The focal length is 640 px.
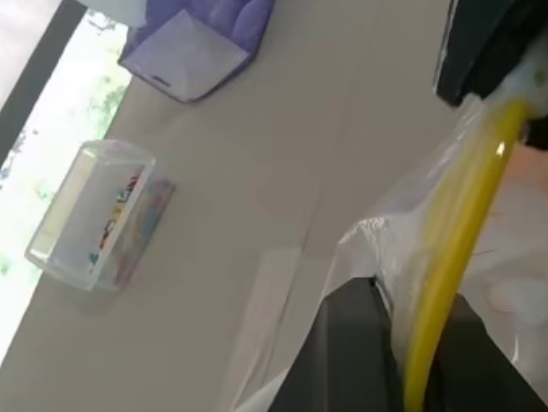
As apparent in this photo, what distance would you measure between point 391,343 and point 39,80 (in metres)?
0.825

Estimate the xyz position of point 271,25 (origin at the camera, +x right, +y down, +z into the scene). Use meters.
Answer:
(-0.001, -0.126, 0.460)

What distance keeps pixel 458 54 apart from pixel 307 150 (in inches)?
10.60

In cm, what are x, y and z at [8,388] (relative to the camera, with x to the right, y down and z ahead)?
(-22.1, 15.4, 54.4)

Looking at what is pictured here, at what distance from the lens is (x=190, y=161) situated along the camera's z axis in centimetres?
45.9

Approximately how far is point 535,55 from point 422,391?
0.039m

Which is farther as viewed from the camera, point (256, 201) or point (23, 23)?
point (23, 23)

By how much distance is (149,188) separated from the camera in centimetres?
45.7

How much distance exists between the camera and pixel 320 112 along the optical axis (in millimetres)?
346

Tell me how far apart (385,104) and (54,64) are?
0.630m

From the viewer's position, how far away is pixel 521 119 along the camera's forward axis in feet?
0.237

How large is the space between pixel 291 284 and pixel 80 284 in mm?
217

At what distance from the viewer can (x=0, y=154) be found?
0.805 metres

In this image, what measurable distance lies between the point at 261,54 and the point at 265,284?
0.201 m

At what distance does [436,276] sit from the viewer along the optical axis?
6.7 centimetres

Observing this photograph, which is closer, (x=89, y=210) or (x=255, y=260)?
(x=255, y=260)

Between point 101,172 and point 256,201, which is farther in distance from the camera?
point 101,172

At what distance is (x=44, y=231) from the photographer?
19.66 inches

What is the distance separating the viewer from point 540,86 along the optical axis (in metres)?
0.070

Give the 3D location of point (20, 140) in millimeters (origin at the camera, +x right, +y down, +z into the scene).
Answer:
(-316, -81, 833)

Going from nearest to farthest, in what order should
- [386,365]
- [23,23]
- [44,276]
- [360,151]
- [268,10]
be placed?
1. [386,365]
2. [360,151]
3. [268,10]
4. [44,276]
5. [23,23]

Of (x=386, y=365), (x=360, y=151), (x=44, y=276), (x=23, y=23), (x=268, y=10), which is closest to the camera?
(x=386, y=365)

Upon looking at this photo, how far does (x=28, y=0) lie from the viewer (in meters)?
0.822
